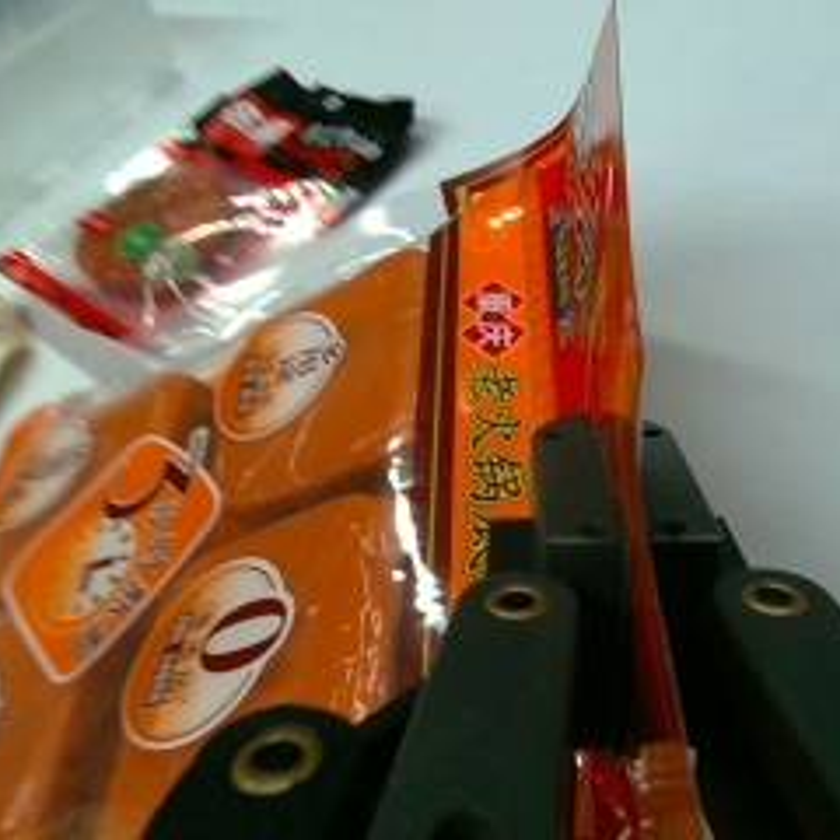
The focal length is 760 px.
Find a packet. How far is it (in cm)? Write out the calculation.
Pixel: (267, 169)
Edge pixels: (77, 323), (381, 99)
Apparent size = √((381 - 77)² + (323 - 99)²) = 378 px
Real size ≈ 14.9 cm
Depth = focal length · real size / apparent size = 760 · 14.9 / 378 = 30.0 cm
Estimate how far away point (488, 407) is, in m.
0.17
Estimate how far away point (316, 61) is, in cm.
38.3
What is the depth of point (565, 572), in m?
0.08
